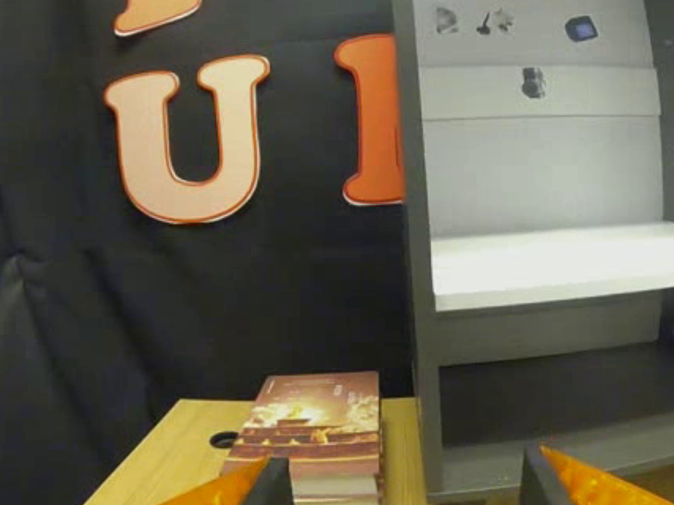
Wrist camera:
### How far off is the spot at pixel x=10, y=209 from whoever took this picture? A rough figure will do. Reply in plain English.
The depth of the spot at pixel x=10, y=209 is 32 inches.

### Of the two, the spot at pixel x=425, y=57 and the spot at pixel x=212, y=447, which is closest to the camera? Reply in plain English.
Of the spot at pixel x=425, y=57 and the spot at pixel x=212, y=447, the lower depth value goes to the spot at pixel x=425, y=57.

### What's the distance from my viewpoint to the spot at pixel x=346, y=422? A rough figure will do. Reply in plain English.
The distance between the lens and the spot at pixel x=346, y=422 is 22 inches.

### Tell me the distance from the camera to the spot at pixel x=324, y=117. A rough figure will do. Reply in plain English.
The spot at pixel x=324, y=117 appears at a camera distance of 31 inches.

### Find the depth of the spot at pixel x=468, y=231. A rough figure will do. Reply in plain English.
From where the picture was taken, the spot at pixel x=468, y=231 is about 25 inches away.

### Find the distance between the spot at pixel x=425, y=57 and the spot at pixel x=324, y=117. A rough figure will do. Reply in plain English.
A straight line from the spot at pixel x=425, y=57 to the spot at pixel x=324, y=117 would be 9 inches long.

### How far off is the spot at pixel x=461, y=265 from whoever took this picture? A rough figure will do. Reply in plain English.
The distance between the lens and the spot at pixel x=461, y=265 is 17 inches.

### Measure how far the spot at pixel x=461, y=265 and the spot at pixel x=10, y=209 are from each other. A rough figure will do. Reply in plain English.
The estimated distance from the spot at pixel x=10, y=209 to the spot at pixel x=461, y=265 is 33 inches.

